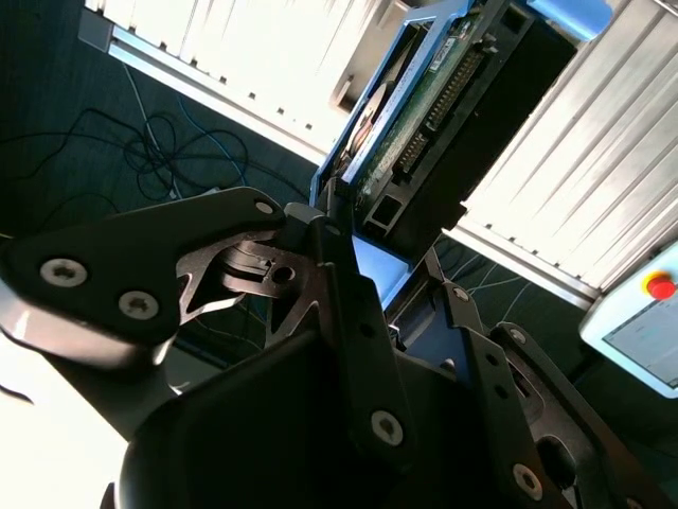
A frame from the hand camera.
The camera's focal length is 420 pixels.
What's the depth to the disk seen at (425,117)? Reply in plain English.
Looking through the camera, the disk seen at (425,117) is about 12.8 cm away.
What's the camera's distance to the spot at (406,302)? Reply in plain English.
The spot at (406,302) sits 14.5 cm from the camera.
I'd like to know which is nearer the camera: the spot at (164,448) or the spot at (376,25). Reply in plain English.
The nearer to the camera, of the spot at (164,448) and the spot at (376,25), is the spot at (164,448).
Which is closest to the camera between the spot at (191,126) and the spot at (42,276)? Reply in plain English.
Of the spot at (191,126) and the spot at (42,276), nearest the camera position is the spot at (42,276).
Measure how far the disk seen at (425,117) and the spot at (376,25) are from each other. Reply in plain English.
The Euclidean distance from the disk seen at (425,117) to the spot at (376,25) measures 39.2 cm.
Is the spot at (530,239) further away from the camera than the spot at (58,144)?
No.
